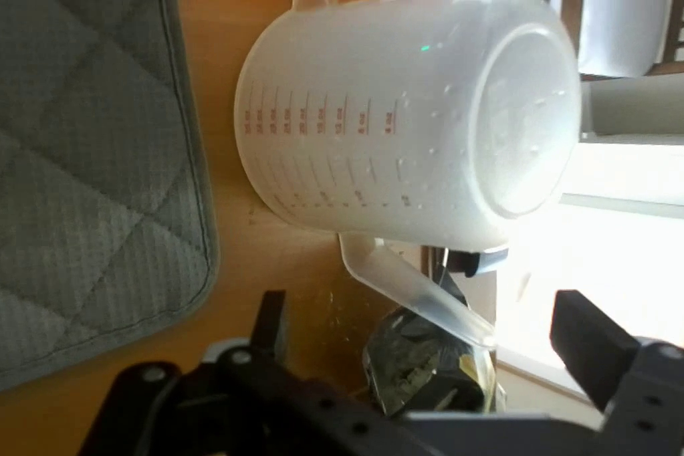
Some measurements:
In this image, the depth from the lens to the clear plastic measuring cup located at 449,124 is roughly 171 mm.
